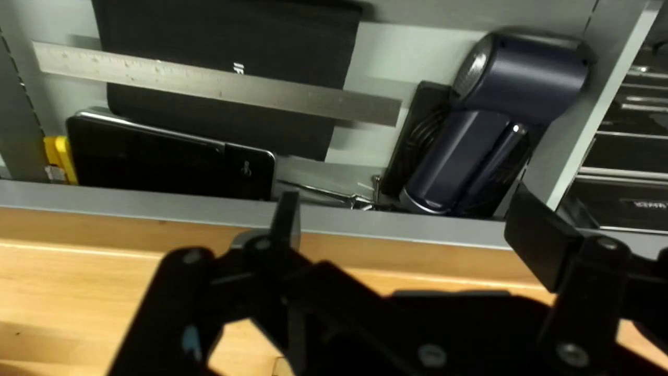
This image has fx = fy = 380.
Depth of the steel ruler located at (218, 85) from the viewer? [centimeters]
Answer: I'd say 32.4 cm.
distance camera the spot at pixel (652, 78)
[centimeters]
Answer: I'd estimate 33.6 cm.
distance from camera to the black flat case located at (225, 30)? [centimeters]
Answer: 30.0 cm.
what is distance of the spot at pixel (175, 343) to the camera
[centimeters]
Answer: Somewhere near 7.6 cm.
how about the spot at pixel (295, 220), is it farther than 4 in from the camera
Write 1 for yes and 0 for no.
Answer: 1
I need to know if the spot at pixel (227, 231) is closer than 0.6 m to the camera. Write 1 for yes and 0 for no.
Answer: 1
